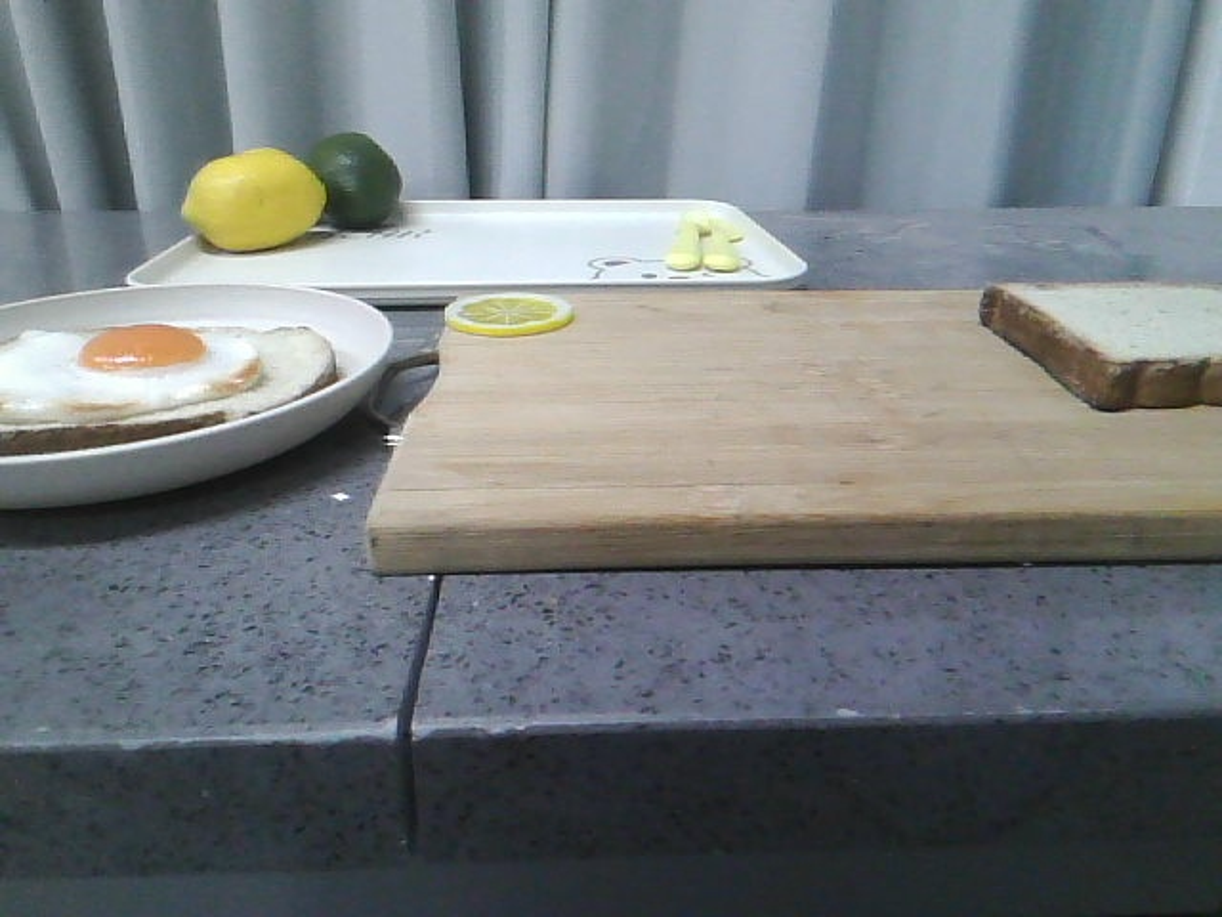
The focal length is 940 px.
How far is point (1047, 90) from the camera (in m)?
0.869
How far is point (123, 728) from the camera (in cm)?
20.2
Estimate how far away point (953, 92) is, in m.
0.809
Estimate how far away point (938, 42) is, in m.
0.809
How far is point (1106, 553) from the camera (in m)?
0.263
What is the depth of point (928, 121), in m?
0.832
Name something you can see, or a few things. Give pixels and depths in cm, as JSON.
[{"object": "fried egg", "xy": [126, 363], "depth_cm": 33.3}, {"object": "white round plate", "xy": [168, 461], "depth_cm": 27.6}, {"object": "white bread slice", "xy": [1116, 363], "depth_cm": 32.1}, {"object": "lemon slice", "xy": [547, 314], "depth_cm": 41.4}, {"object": "grey curtain", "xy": [107, 106], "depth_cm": 85.3}, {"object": "yellow lemon", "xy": [247, 199], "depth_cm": 58.9}]
